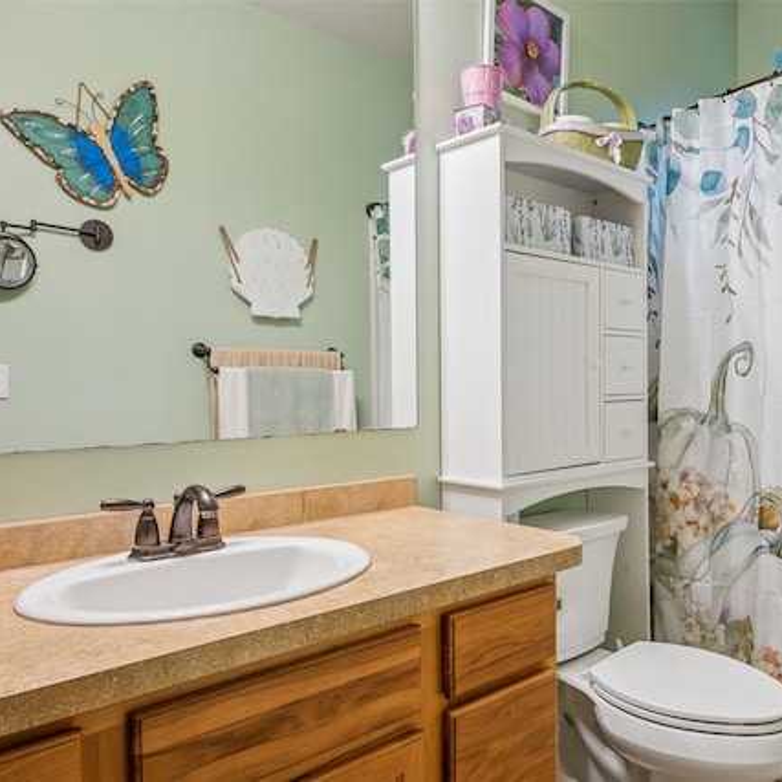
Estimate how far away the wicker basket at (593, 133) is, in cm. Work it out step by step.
Endpoints: (543, 105), (643, 141)
Real size ≈ 28.2 cm
Size in pixels = √((643 − 543)² + (141 − 105)²) = 106 px
Focal length ≈ 690 px
Depth = focal length × real size / size in pixels = 690 × 28.2 / 106 = 183.6 cm
